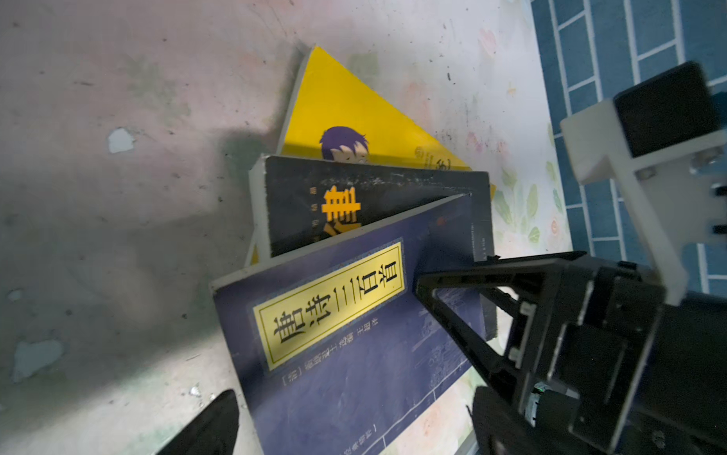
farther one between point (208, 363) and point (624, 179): point (208, 363)
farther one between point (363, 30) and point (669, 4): point (669, 4)
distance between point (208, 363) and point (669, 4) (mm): 660
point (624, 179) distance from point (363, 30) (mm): 202
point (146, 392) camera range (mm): 120
